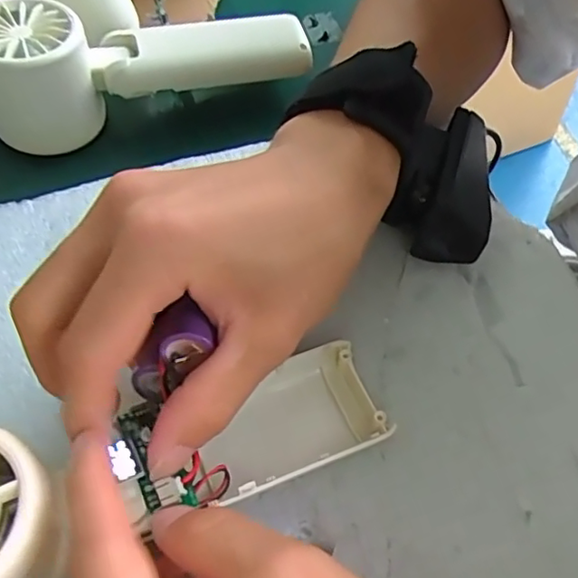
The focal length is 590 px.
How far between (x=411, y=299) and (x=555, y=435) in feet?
0.26

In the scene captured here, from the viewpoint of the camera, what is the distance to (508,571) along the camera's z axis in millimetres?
191

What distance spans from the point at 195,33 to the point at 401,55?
0.509 ft

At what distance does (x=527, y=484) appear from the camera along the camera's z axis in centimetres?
20.6

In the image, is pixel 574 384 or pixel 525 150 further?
pixel 525 150

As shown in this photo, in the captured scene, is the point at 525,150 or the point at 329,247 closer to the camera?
the point at 329,247

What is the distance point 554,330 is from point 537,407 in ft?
0.11

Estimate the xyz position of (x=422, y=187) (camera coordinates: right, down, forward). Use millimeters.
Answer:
(56, -42, 244)

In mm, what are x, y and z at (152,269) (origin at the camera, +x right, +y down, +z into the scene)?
(-37, -5, 163)

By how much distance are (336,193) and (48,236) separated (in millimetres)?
153

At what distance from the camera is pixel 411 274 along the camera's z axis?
0.26 metres

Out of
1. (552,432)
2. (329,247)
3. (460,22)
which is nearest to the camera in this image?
(329,247)

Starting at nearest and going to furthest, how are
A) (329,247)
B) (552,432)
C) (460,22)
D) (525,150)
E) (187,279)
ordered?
(187,279) < (329,247) < (552,432) < (460,22) < (525,150)

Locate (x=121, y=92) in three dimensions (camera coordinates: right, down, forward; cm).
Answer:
(-8.3, -9.8, 30.7)

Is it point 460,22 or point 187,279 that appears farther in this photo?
point 460,22

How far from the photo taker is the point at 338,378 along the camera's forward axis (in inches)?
8.93

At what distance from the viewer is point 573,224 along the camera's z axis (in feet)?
1.15

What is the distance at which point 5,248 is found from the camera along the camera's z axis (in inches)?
10.87

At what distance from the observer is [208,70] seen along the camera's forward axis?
307 millimetres

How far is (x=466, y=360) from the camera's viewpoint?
0.23m

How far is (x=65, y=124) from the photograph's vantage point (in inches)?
12.07

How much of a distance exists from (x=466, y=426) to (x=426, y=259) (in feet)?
0.25

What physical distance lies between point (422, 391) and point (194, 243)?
113 millimetres
